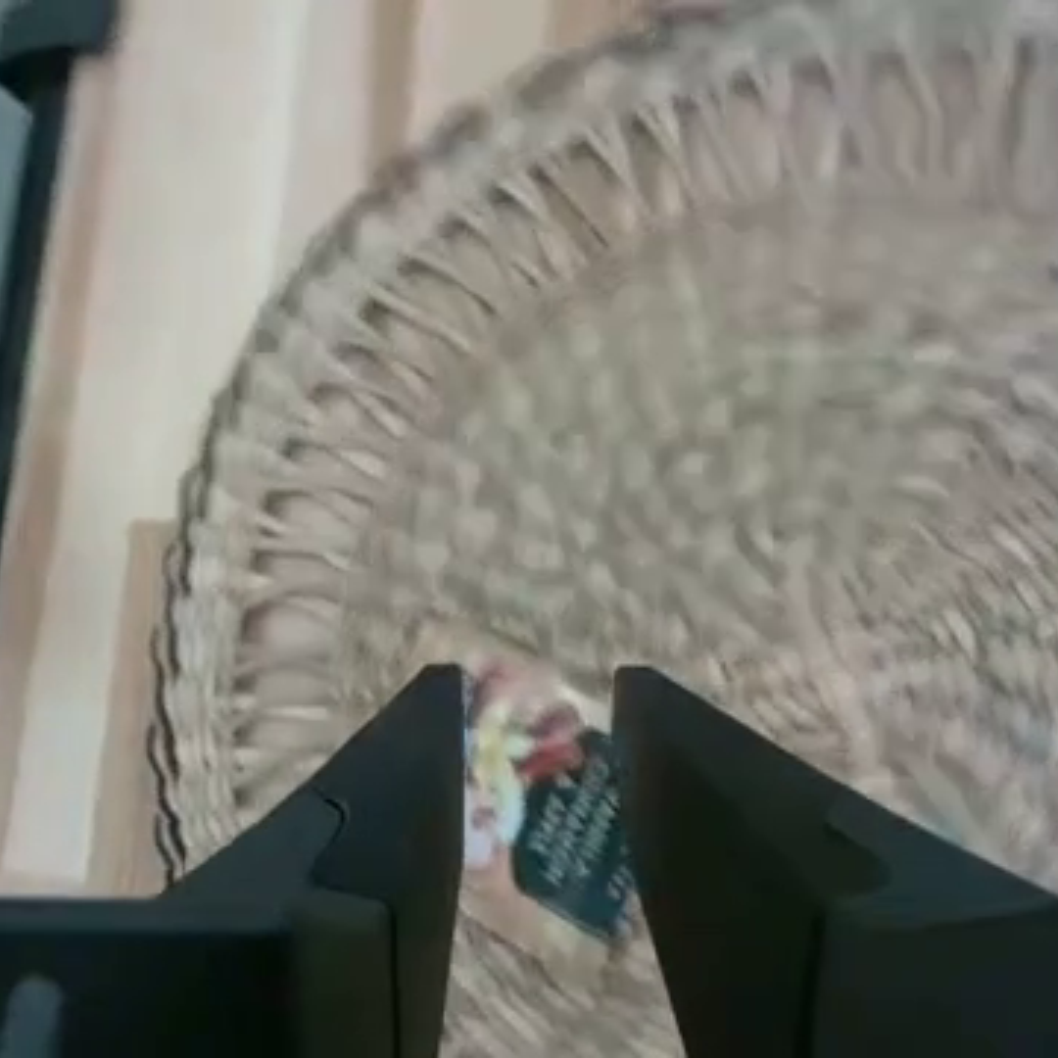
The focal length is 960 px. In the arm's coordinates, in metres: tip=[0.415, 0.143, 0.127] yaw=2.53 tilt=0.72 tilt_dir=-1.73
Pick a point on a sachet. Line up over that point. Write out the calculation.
Sachet: at (565, 809)
Where the gripper would land: (686, 754)
Gap right in the picture ≈ -0.029 m
Gap up in the picture ≈ -0.013 m
Picture right, in the arm's axes = (cos(yaw), sin(yaw)) = (cos(2.53), sin(2.53)) = (-0.819, 0.574)
Picture up, in the arm's axes = (-sin(yaw), cos(yaw)) = (-0.574, -0.819)
Move = gap right * picture right + gap up * picture up = -0.029 * (-0.819, 0.574) + (-0.013) * (-0.574, -0.819) = (0.031, -0.006) m
New position = tip + move = (0.415, 0.143) + (0.031, -0.006) = (0.446, 0.137) m
Length of the move = sqrt(0.031^2 + (-0.006)^2) = 0.032 m
Already lined up (within 0.02 m)? 0.032 >= 0.02, so no
